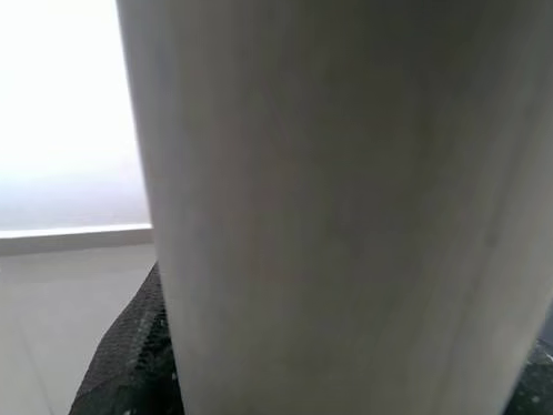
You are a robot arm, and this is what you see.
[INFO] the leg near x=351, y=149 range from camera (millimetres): 47
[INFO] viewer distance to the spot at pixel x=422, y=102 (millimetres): 44
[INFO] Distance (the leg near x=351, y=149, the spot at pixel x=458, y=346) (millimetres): 30
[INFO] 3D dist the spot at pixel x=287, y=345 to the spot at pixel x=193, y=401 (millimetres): 16
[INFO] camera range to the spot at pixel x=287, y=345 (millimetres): 58
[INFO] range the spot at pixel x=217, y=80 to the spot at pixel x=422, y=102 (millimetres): 21
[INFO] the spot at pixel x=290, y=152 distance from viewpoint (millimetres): 48
